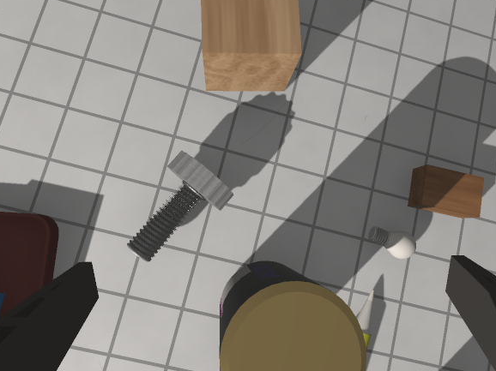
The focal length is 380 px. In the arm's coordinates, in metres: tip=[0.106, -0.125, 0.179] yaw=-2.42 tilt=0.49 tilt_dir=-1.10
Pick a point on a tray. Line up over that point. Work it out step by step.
Tray: pixel (8, 253)
Where the gripper would land: (240, 248)
Error right in the image ≈ -0.162 m
Error up in the image ≈ 0.001 m
Image right, in the arm's axes = (cos(yaw), sin(yaw)) = (cos(-2.42), sin(-2.42)) = (-0.751, -0.661)
Image up, in the arm's axes = (-sin(yaw), cos(yaw)) = (0.661, -0.751)
Move = error right × image right + error up × image up = -0.162 × (-0.751, -0.661) + 0.001 × (0.661, -0.751) = (0.122, 0.106) m
New position = tip + move = (0.106, -0.125) + (0.122, 0.106) = (0.228, -0.019) m
Distance to move = √(0.122² + 0.106²) = 0.162 m
Already lined up (within 0.02 m)? 0.162 ≥ 0.02, so no
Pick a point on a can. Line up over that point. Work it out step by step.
Can: pixel (287, 342)
Where the gripper would land: (240, 248)
Error right in the image ≈ 0.013 m
Error up in the image ≈ -0.034 m
Image right, in the arm's axes = (cos(yaw), sin(yaw)) = (cos(-2.42), sin(-2.42)) = (-0.751, -0.661)
Image up, in the arm's axes = (-sin(yaw), cos(yaw)) = (0.661, -0.751)
Move = error right × image right + error up × image up = 0.013 × (-0.751, -0.661) + (-0.034) × (0.661, -0.751) = (-0.032, 0.017) m
New position = tip + move = (0.106, -0.125) + (-0.032, 0.017) = (0.074, -0.108) m
Distance to move = √((-0.032)² + 0.017²) = 0.036 m
Already lined up (within 0.02 m)? 0.036 ≥ 0.02, so no
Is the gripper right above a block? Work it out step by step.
Block: pixel (249, 19)
Where the gripper would land: (240, 248)
Error right in the image ≈ 0.002 m
Error up in the image ≈ 0.148 m
Image right, in the arm's axes = (cos(yaw), sin(yaw)) = (cos(-2.42), sin(-2.42)) = (-0.751, -0.661)
Image up, in the arm's axes = (-sin(yaw), cos(yaw)) = (0.661, -0.751)
Move = error right × image right + error up × image up = 0.002 × (-0.751, -0.661) + 0.148 × (0.661, -0.751) = (0.096, -0.112) m
New position = tip + move = (0.106, -0.125) + (0.096, -0.112) = (0.202, -0.237) m
Distance to move = √(0.096² + (-0.112)²) = 0.148 m
Lined up (within 0.02 m)? 0.148 ≥ 0.02, so no
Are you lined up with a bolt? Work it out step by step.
Bolt: pixel (179, 204)
Where the gripper would land: (240, 248)
Error right in the image ≈ -0.043 m
Error up in the image ≈ 0.031 m
Image right, in the arm's axes = (cos(yaw), sin(yaw)) = (cos(-2.42), sin(-2.42)) = (-0.751, -0.661)
Image up, in the arm's axes = (-sin(yaw), cos(yaw)) = (0.661, -0.751)
Move = error right × image right + error up × image up = -0.043 × (-0.751, -0.661) + 0.031 × (0.661, -0.751) = (0.053, 0.005) m
New position = tip + move = (0.106, -0.125) + (0.053, 0.005) = (0.159, -0.120) m
Distance to move = √(0.053² + 0.005²) = 0.053 m
Lined up (within 0.02 m)? 0.053 ≥ 0.02, so no
